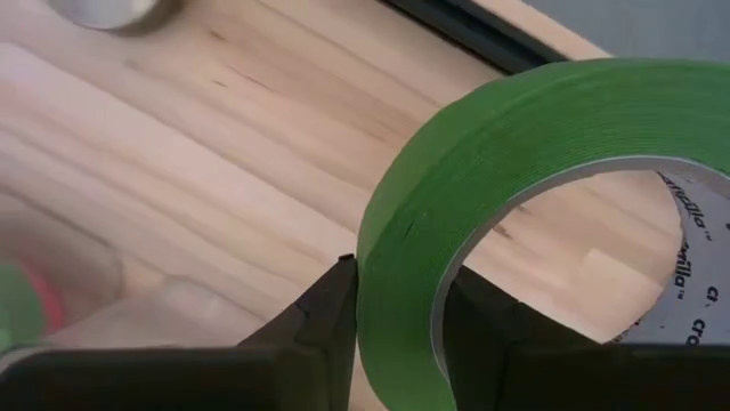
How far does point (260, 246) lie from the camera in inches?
10.00

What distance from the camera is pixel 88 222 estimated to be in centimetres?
25.6

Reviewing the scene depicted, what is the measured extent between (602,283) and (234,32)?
29.3 centimetres

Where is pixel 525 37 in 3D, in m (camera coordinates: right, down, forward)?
(0.095, -0.100, 0.214)

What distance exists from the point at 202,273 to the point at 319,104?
143 mm

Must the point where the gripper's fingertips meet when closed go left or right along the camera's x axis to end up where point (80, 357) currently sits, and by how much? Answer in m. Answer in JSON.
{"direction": "left", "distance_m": 0.036}

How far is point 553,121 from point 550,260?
204mm

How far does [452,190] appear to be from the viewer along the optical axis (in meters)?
0.077

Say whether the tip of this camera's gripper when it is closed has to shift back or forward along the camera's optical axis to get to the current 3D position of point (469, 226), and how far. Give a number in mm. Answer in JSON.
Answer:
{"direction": "back", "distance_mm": 29}

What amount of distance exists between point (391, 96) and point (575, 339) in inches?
7.75

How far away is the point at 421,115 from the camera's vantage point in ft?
0.772

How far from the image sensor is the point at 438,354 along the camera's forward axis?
0.305 feet

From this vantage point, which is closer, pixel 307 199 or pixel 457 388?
pixel 457 388

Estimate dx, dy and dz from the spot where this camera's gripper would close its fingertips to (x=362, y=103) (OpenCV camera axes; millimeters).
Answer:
(-11, -85, 127)

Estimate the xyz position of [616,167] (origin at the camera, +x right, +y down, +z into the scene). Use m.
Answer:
(0.053, -0.009, 0.077)

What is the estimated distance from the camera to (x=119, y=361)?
0.033m

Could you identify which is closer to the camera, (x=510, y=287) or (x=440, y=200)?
(x=440, y=200)

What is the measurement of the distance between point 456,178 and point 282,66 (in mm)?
192

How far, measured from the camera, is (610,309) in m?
0.251

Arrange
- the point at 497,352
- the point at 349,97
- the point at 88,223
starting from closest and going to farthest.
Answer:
the point at 497,352
the point at 349,97
the point at 88,223

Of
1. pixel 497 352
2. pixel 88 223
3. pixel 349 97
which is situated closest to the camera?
pixel 497 352

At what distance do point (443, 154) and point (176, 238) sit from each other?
9.23 inches

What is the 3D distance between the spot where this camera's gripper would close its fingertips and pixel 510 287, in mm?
172

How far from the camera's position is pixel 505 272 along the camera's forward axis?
0.819 feet

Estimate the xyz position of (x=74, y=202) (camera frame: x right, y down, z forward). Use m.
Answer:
(-0.200, -0.004, 0.254)

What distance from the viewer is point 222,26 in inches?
9.10

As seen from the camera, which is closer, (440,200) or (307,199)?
(440,200)
